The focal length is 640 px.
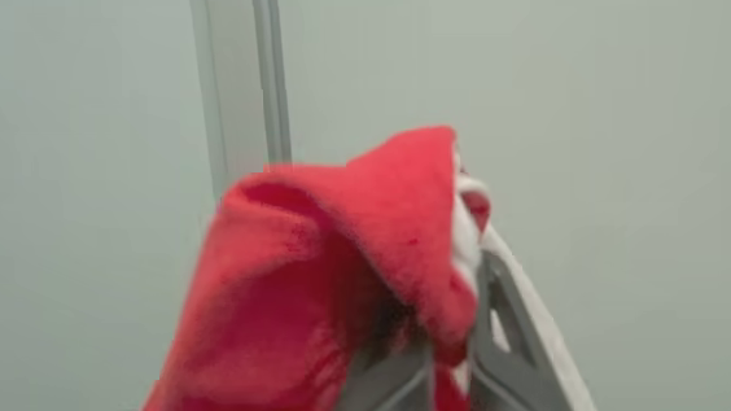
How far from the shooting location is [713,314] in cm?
60.8

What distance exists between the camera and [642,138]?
0.609 metres

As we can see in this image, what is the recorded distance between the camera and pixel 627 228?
64.3cm

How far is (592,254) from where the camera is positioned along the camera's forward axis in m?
0.674

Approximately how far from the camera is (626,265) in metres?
0.663

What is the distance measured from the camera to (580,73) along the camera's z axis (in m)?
0.628

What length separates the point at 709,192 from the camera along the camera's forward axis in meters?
0.590
